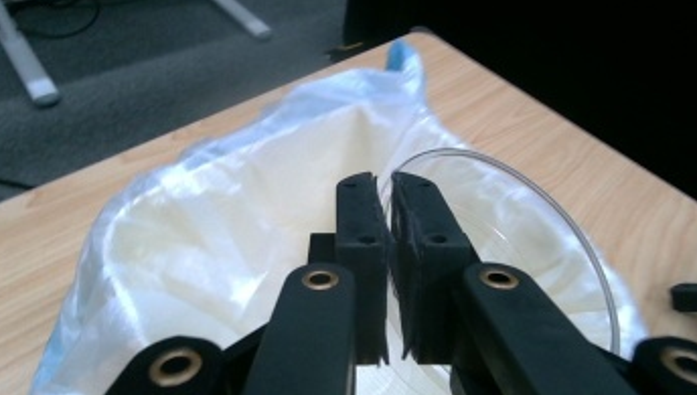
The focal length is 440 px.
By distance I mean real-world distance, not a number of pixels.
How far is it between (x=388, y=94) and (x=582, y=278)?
11.9 centimetres

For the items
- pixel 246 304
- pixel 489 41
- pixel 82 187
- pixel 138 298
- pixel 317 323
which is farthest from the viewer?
pixel 489 41

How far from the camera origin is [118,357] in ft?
0.45

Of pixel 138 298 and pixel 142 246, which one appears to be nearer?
pixel 138 298

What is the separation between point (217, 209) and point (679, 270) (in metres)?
0.38

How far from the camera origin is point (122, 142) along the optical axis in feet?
3.99

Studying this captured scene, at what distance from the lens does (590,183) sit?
1.395ft

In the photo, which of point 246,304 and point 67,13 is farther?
point 67,13

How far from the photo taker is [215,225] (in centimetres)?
19.5

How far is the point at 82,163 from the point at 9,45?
570 millimetres

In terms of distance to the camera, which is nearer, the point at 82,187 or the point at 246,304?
the point at 246,304

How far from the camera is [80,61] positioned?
4.628ft

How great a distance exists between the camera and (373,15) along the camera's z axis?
129.8 centimetres

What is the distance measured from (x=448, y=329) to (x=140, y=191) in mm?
137

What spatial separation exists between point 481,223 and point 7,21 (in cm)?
169.8

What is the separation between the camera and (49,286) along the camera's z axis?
0.947 feet

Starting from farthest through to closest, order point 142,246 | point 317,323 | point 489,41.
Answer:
point 489,41 > point 142,246 > point 317,323

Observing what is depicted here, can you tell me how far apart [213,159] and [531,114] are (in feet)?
1.31

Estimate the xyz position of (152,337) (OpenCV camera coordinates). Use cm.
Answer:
(-6.2, 4.4, 13.9)

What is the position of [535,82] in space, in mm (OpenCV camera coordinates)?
(402, -249, 945)

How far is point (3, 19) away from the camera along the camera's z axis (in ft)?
4.35

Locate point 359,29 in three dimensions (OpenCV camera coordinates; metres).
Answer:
(0.035, -0.533, 1.379)

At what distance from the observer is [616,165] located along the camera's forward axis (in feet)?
1.47
